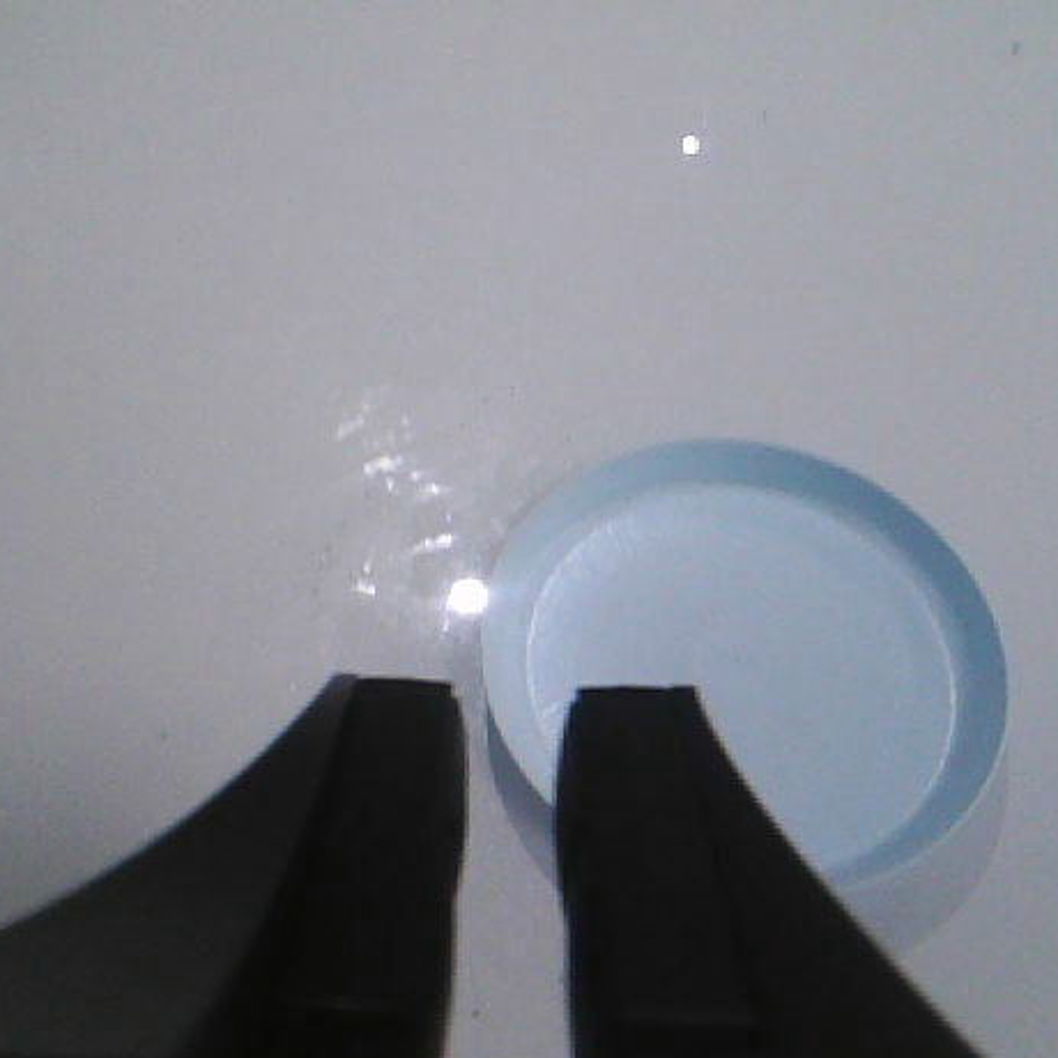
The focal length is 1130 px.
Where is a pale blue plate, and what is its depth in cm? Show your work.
Location: (748, 573)
Edges: (492, 575), (1003, 719)
Span in pixels = √((1003 − 492)² + (719 − 575)²) = 531 px
Real span ≈ 19.1 cm
Depth = focal length × real span / span in pixels = 1130 × 19.1 / 531 = 40.6 cm
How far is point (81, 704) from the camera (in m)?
0.41
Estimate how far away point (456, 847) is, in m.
0.09
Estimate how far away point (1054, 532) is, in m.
0.45
